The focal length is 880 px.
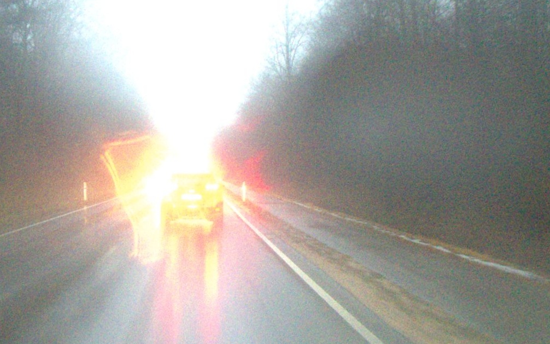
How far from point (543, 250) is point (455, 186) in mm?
7182

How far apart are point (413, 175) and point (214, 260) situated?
16.7 meters

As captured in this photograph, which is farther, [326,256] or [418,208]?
[418,208]

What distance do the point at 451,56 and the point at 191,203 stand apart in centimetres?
1146

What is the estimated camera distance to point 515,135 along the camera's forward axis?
25429 mm

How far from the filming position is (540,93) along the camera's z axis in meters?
24.7

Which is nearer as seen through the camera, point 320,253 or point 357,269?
point 357,269

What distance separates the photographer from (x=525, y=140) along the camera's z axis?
80.8 feet

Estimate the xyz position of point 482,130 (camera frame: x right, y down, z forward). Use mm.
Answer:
(6520, -1255, 28411)

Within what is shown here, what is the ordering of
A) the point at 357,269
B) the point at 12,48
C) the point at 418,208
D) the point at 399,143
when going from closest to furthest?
the point at 357,269
the point at 418,208
the point at 399,143
the point at 12,48

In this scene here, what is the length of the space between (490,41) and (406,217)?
13285mm

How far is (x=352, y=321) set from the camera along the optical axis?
954 cm

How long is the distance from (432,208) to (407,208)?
8.66ft

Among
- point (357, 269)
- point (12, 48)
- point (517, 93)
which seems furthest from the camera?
point (12, 48)

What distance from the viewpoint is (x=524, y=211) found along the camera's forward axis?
82.6 ft

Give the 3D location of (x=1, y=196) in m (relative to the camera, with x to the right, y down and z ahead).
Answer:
(-13.94, 1.17, 44.15)

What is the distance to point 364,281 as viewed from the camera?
1342cm

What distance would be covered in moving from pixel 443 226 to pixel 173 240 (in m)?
13.0

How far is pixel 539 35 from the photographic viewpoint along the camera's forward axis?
2431cm

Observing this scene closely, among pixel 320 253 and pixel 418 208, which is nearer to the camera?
pixel 320 253

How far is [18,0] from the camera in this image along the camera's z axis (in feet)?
209

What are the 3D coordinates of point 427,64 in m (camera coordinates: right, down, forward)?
(5.88, -3.96, 34.77)

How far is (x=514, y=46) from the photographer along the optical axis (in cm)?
2618
